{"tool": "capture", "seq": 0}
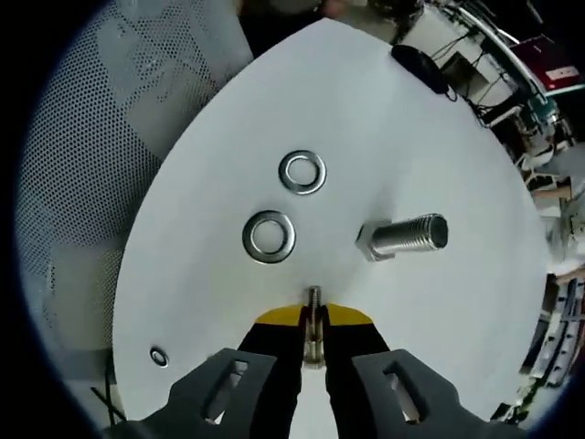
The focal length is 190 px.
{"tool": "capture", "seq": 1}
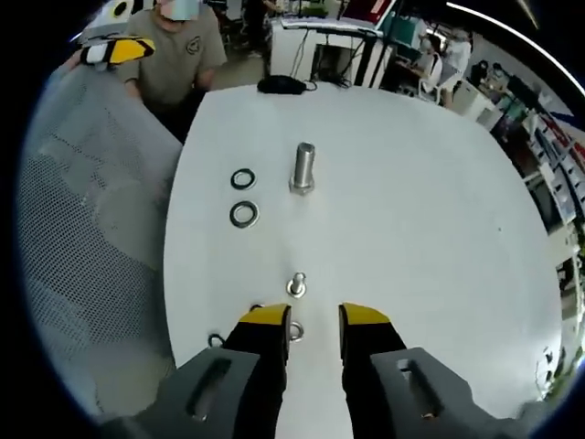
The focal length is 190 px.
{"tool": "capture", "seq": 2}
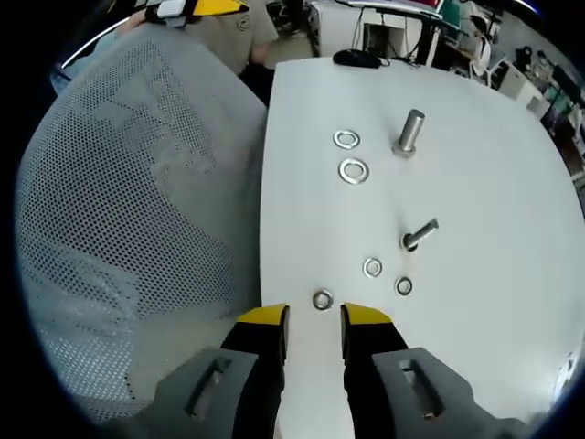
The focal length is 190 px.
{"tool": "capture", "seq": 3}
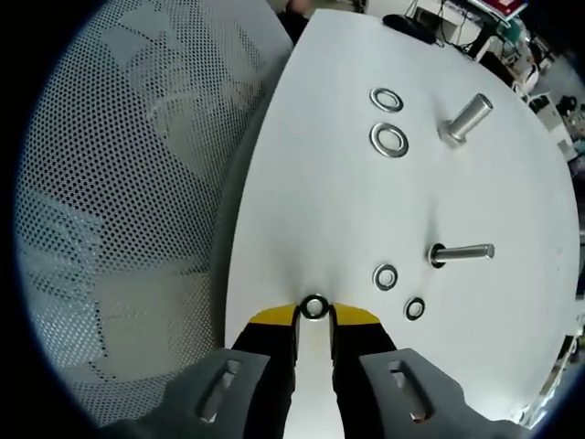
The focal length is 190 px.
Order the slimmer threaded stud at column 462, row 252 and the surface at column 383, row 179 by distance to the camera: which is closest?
slimmer threaded stud at column 462, row 252
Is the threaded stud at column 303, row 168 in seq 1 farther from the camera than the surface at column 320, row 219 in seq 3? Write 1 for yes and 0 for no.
1
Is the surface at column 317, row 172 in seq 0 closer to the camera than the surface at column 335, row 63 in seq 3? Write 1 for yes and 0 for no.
1
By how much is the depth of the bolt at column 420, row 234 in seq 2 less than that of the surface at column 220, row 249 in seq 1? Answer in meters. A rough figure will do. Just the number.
0.05
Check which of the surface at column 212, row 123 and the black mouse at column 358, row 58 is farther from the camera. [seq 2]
black mouse at column 358, row 58
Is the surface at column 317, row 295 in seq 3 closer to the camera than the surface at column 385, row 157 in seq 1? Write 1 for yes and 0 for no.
1
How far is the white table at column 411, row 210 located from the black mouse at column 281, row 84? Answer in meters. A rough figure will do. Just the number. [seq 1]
0.37
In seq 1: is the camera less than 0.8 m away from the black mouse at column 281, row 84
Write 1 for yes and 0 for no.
1
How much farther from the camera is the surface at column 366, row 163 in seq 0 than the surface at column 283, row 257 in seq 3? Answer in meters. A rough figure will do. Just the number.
0.02
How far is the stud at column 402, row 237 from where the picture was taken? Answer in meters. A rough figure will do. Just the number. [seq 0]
0.10
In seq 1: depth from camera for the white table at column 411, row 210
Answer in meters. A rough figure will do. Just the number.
0.26
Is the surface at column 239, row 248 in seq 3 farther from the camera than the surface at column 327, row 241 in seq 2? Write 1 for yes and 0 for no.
0
